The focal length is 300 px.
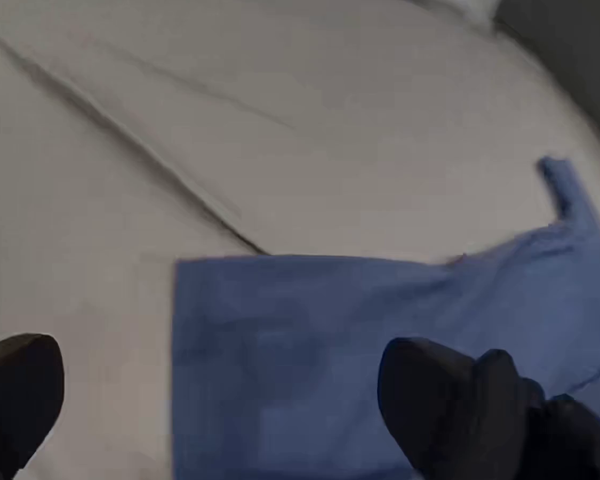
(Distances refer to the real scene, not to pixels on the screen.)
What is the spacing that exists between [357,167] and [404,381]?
197mm

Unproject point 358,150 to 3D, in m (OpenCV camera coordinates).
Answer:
(0.054, -0.077, 0.261)

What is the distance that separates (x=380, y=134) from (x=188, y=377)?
25.7 centimetres

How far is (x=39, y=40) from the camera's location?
26.7 centimetres

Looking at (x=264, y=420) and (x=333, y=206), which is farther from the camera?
(x=333, y=206)

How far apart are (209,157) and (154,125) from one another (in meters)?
0.065

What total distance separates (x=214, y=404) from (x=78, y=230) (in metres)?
0.148

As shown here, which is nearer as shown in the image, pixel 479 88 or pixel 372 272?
pixel 372 272

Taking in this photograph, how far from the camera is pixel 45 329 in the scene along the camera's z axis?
140 mm

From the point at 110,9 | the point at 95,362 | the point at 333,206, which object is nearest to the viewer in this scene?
the point at 95,362

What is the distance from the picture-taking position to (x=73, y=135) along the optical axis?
0.206m

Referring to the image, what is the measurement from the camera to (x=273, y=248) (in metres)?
0.201

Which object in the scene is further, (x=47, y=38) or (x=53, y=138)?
(x=47, y=38)

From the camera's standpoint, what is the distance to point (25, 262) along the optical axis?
152 mm

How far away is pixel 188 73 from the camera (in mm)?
270

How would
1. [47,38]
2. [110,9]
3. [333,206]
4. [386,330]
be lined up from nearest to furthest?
[386,330]
[333,206]
[47,38]
[110,9]

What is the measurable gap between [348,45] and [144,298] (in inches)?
15.37

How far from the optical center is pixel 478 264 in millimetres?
230

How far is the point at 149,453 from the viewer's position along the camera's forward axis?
13.0 cm

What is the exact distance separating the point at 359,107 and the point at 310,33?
6.48 inches

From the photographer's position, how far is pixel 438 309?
20.4 centimetres

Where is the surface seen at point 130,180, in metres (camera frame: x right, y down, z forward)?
(-0.127, -0.043, 0.199)

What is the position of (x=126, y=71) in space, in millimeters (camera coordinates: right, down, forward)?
(-184, -185, 257)
